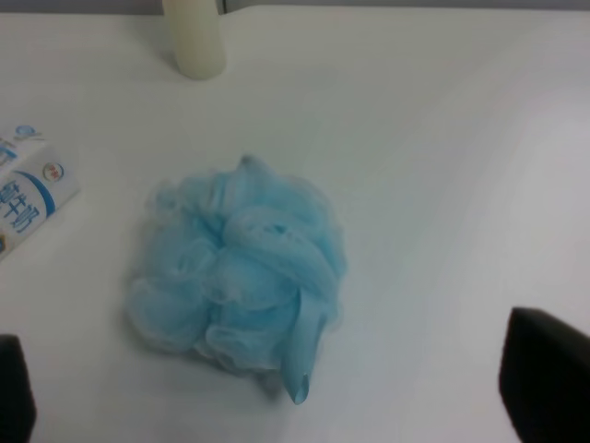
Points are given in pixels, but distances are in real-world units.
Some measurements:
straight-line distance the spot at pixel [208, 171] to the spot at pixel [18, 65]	25.1 centimeters
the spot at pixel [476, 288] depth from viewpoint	41.2 centimeters
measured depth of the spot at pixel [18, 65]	57.3 centimeters
